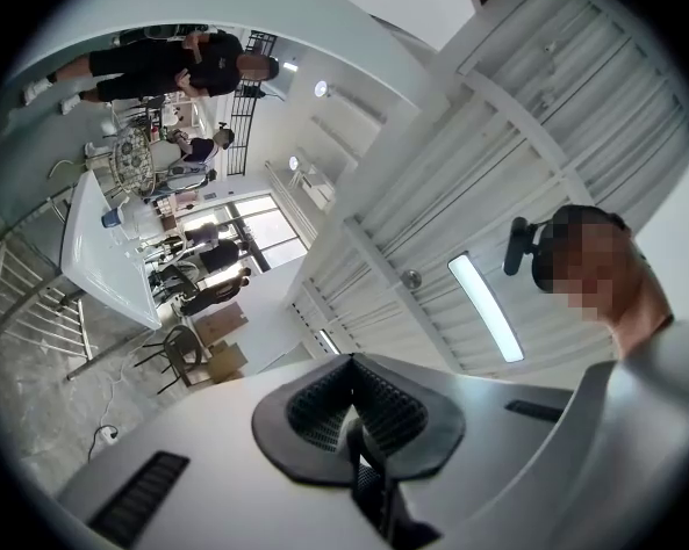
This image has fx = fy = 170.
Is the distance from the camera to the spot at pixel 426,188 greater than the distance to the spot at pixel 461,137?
Yes.

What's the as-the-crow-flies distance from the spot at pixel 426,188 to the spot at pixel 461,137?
Close to 0.55 m.

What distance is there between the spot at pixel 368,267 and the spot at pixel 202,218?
6.63 m

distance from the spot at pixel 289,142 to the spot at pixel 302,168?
Roughly 1.89 m in a straight line.

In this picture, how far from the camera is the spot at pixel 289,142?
The camera is 6.25 m from the spot at pixel 289,142.

